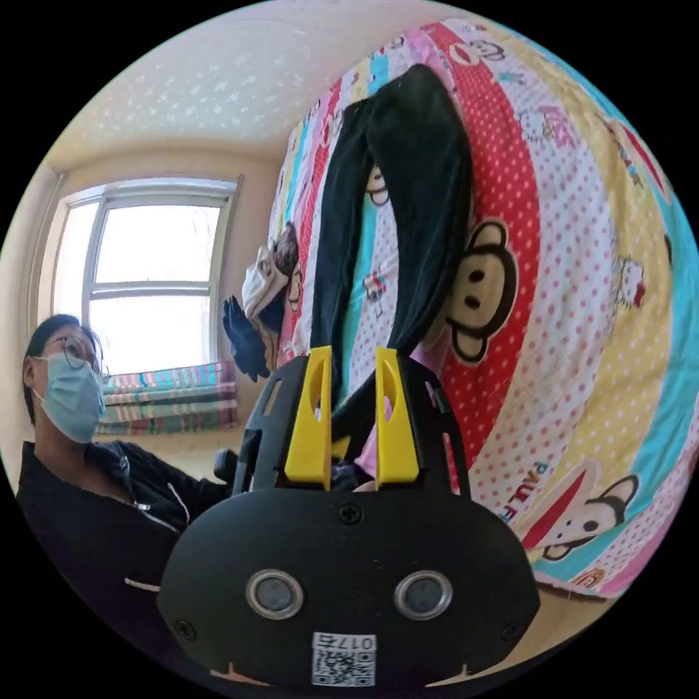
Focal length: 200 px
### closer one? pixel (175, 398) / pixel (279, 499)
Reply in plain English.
The closer one is pixel (279, 499).

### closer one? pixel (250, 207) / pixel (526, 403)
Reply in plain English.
The closer one is pixel (526, 403).

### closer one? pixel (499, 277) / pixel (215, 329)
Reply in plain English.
The closer one is pixel (499, 277).

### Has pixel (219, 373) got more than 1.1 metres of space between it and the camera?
yes

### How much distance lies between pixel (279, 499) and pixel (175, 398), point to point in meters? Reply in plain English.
Best guess: 1.76 metres.

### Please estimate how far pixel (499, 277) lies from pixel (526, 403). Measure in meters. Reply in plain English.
It comes to 0.16 metres.

